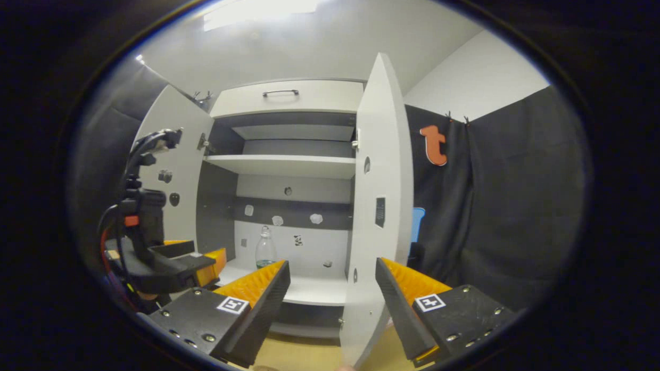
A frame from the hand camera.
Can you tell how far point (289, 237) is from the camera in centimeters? 65 cm
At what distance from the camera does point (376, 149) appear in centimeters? 24 cm
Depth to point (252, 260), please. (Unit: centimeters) 62 cm
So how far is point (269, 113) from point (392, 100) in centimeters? 38 cm
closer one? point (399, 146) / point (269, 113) point (399, 146)
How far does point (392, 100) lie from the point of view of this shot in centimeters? 17 cm
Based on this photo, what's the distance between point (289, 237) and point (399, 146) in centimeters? 61 cm
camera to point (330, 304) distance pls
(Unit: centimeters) 38 cm
